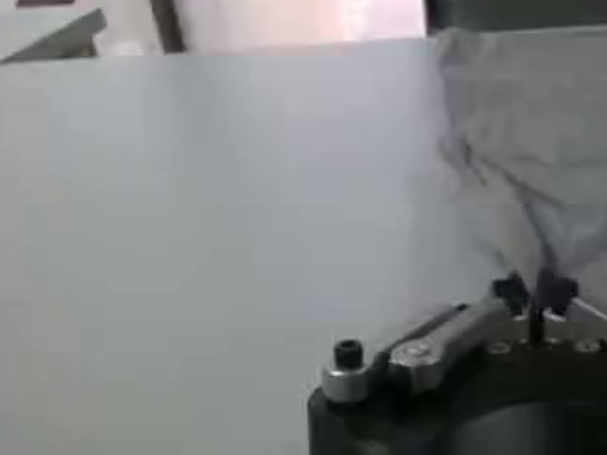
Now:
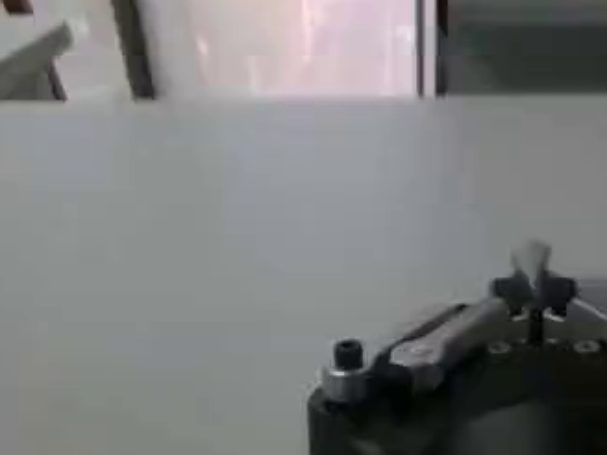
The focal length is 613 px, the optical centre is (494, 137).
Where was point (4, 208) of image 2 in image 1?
[52, 120]
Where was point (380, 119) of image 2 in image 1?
[343, 54]
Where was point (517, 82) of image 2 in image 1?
hidden
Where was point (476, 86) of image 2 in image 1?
hidden
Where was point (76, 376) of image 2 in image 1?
[98, 201]
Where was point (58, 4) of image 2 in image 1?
[105, 13]
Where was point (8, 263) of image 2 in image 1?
[54, 148]
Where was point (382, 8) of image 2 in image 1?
out of view
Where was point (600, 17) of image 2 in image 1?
out of view
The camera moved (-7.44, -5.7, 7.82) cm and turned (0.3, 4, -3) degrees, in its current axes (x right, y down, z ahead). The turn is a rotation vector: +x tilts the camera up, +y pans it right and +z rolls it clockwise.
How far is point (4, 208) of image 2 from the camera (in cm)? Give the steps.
Match in image 1: (52, 120)
Lens distortion: small
With the camera's turn undone = (52, 120) rotated by (-0.3, -4, 3) degrees = (-15, 97)
Shift in y = 97 − 208 = -111 px
Pixels from centre = 97 − 137 = -40 px
Depth = (focal length × move down − pixels from centre × move ahead) / shift = (613 × (-5.7) − (-40) × 7.82) / (-111) = (-3494.1 − (-312.8)) / (-111) = -3181.3 / (-111) = 28.7 cm
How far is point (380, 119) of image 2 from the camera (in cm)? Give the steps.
Match in image 1: (343, 54)
Lens distortion: small
With the camera's turn undone = (343, 54) rotated by (-0.3, -4, 3) degrees = (301, 47)
Shift in x = 301 − 380 = -79 px
Pixels from centre = 301 − 494 = -193 px
Depth = (focal length × move right − pixels from centre × move ahead) / shift = (613 × (-7.44) − (-193) × 7.82) / (-79) = (-4560.72 − (-1509.26)) / (-79) = -3051.46 / (-79) = 38.6 cm
